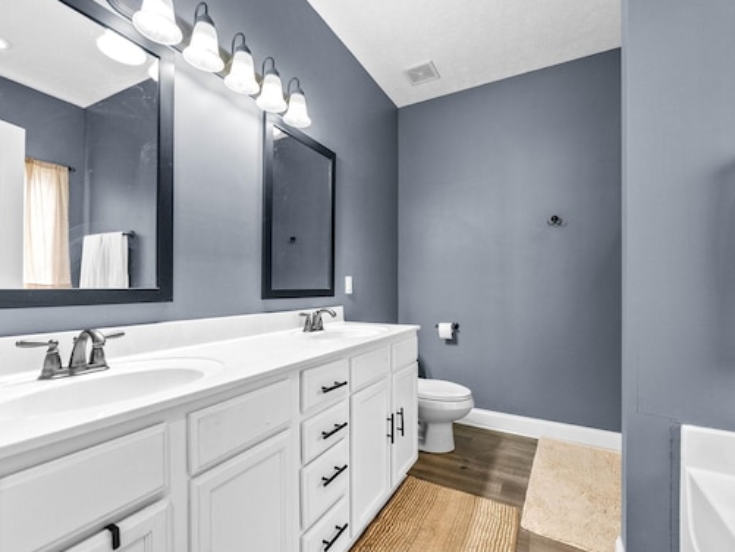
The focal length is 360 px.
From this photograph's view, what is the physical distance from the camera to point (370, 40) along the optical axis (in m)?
2.29

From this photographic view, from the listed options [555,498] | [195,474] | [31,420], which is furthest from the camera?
[555,498]

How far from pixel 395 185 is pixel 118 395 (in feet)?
8.24

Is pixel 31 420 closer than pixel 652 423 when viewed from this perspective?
Yes

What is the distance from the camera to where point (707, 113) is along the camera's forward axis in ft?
3.87

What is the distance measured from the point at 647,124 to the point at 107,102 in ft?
5.91

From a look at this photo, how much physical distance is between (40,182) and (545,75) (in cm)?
289

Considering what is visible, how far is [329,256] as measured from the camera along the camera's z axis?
2.13 m

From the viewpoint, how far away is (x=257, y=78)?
5.43 feet

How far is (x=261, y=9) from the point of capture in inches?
65.6

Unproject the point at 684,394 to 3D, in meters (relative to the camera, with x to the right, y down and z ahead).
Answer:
(1.06, 0.40, 1.20)

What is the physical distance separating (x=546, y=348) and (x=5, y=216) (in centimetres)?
277

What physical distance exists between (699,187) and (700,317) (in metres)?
0.43

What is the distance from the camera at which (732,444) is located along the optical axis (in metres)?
1.12

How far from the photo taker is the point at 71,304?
3.27ft

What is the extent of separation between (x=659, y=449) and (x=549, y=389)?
1305 millimetres

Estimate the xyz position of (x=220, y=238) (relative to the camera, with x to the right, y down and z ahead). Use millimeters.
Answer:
(-601, -150, 1453)

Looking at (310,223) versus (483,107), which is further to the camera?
(483,107)

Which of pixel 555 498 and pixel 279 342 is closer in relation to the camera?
pixel 279 342

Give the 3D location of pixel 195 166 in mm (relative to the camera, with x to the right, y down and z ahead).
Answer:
(-656, -415, 1362)

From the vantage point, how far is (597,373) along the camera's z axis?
2349 mm

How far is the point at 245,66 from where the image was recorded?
1436 mm

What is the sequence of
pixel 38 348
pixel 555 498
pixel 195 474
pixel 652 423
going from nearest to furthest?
pixel 195 474
pixel 38 348
pixel 652 423
pixel 555 498
